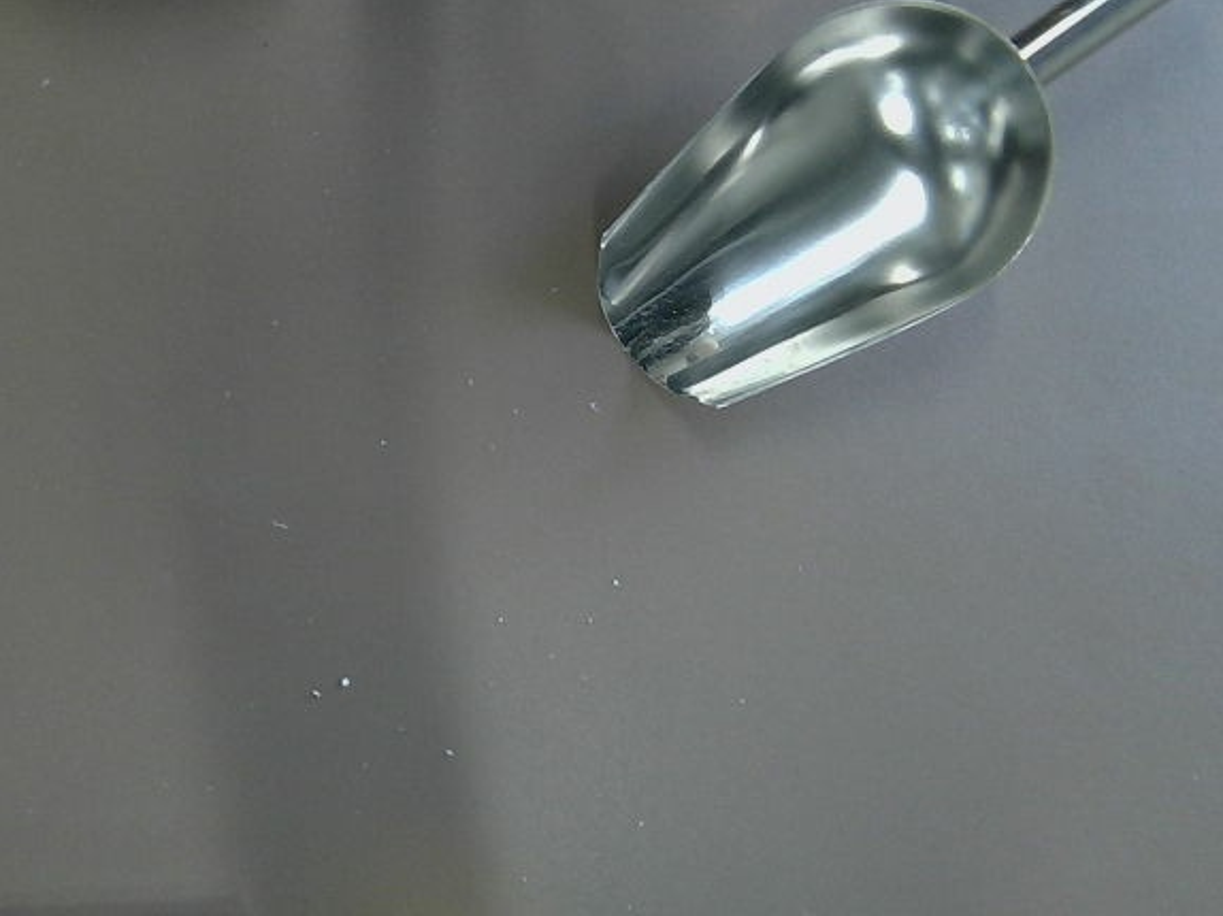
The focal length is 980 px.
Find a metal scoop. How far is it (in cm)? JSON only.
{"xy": [832, 192], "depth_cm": 31.5}
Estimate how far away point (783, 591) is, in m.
0.35
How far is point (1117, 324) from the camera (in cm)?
34.6
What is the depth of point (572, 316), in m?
0.35
